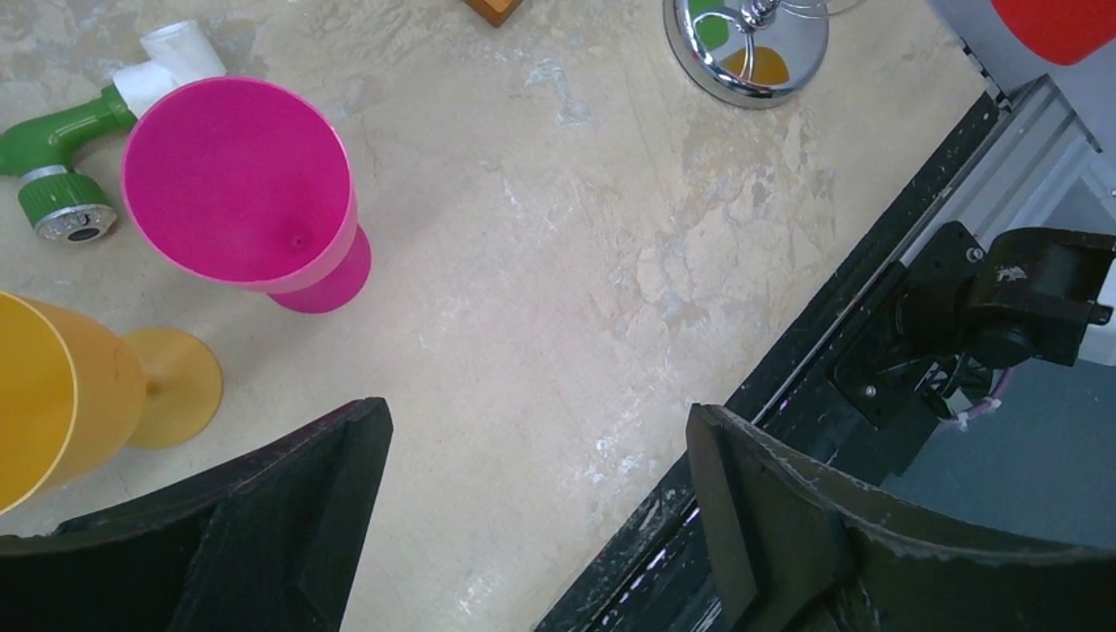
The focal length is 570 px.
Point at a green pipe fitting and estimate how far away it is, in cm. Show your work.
Position in the image: (71, 216)
Edge pixels: (54, 113), (103, 231)
Size in the image = sqrt((103 - 54)^2 + (231 - 113)^2) = 128 px
Real size ≈ 7.2 cm
Distance from the camera = focal length * real size / size in the image = 570 * 7.2 / 128 = 32.1 cm
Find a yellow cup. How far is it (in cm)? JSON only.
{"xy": [103, 389], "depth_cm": 21.9}
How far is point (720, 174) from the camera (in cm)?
46.5
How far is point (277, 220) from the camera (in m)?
0.316
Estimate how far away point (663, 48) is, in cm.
46.0
